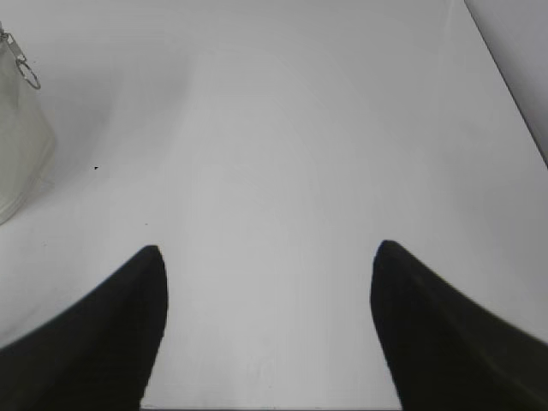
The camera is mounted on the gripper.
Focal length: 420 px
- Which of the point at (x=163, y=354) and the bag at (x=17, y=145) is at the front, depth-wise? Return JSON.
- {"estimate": "point at (x=163, y=354)"}
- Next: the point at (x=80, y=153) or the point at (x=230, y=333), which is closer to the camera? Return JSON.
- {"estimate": "point at (x=230, y=333)"}
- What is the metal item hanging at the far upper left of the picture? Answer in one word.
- Clasp
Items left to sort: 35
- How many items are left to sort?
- 35 items
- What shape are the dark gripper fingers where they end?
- They narrow to rounded tips.
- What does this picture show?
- A plain, pale surface seen from above, with two dark, blurry gripper fingers at the bottom and part of a light-coloured object with a metal clasp at the left edge.
